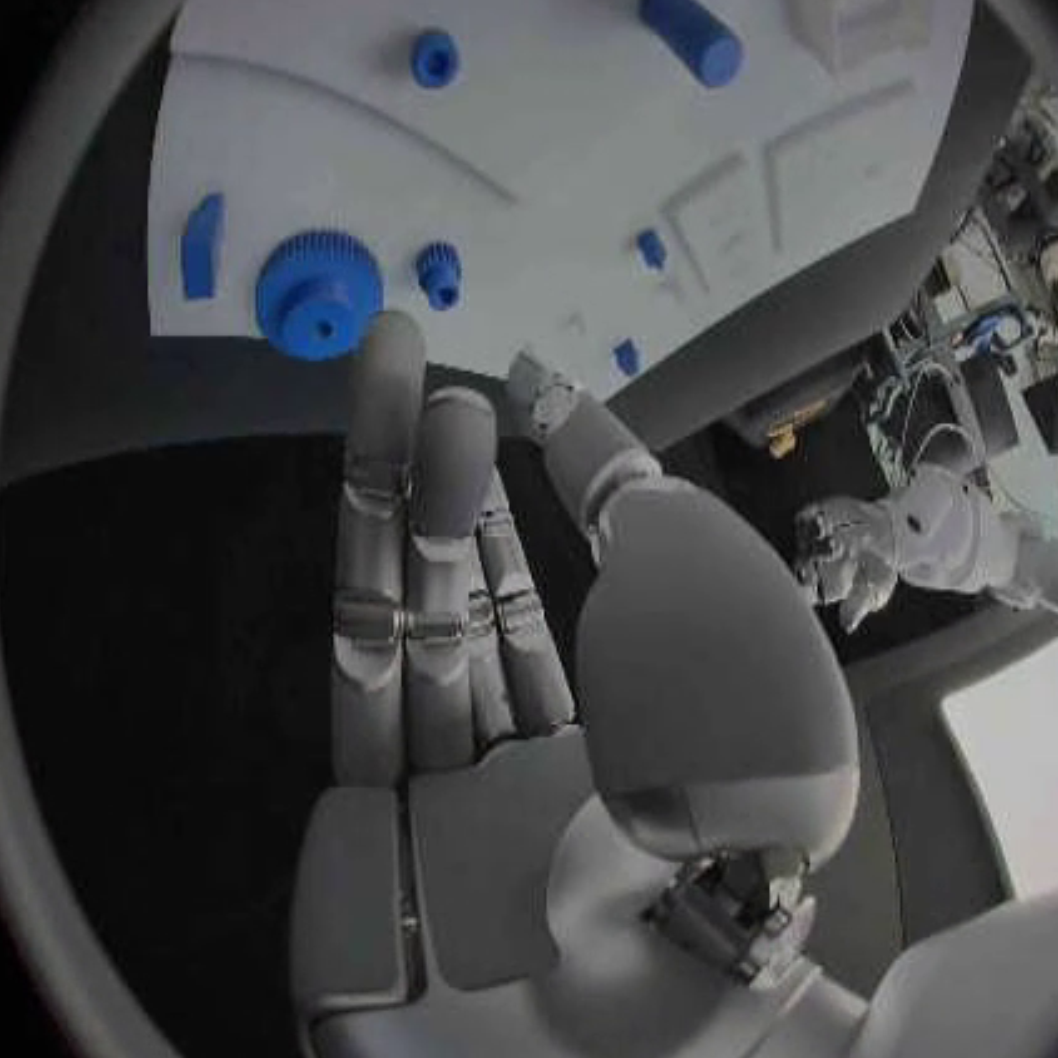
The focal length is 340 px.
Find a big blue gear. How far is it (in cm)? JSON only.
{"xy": [319, 294], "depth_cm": 9.8}
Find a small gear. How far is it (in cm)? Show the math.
Pixel: (439, 274)
Edge pixels: (437, 241), (437, 309)
Size in the image = 309 - 241 = 68 px
Physical size ≈ 2.7 cm
Depth = focal length · physical size / size in the image = 340 · 2.7 / 68 = 13.5 cm
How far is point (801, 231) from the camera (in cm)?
18.4
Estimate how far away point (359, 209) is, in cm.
9.3
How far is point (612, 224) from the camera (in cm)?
15.4
